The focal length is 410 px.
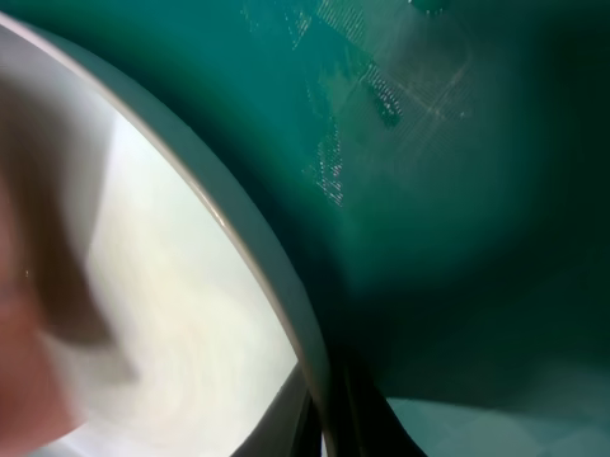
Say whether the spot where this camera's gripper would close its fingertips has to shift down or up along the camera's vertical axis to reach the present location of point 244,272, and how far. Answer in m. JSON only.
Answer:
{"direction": "up", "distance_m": 0.025}

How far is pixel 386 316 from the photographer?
3.37 inches

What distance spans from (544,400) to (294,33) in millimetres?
84

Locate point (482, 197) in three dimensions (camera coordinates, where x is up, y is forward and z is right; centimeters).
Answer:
(0.5, 6.9, 3.1)

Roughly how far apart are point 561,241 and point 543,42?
32 mm

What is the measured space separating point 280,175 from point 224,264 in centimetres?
2.6

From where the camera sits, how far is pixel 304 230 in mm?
86

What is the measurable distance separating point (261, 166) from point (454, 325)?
50 mm

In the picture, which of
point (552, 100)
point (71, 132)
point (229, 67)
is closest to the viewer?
point (552, 100)

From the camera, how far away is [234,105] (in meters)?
0.083

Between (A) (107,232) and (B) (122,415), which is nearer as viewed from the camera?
(A) (107,232)

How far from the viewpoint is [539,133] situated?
0.204 feet

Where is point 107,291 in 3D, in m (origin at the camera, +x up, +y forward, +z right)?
(-0.018, 0.118, -0.055)

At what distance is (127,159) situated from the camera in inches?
3.82

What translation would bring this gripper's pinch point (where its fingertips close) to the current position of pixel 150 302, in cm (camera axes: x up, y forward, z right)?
(1.5, 1.7, -4.6)

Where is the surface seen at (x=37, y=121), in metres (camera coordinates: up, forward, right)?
(0.027, 0.107, -0.067)

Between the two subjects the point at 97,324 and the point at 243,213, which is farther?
the point at 97,324

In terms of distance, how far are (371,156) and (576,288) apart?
4.2cm

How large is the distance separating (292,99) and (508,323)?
58mm

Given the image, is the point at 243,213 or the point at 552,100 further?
the point at 243,213

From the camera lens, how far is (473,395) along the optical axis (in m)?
0.084

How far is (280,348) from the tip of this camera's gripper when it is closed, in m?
0.013

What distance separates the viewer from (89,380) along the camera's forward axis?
0.137 metres

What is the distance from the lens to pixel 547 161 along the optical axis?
0.063m

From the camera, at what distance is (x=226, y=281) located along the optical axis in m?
0.097

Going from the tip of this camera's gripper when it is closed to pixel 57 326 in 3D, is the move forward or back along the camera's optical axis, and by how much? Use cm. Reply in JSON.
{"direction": "forward", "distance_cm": 4.0}

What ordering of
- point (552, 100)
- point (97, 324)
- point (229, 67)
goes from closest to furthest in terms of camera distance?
point (552, 100)
point (229, 67)
point (97, 324)
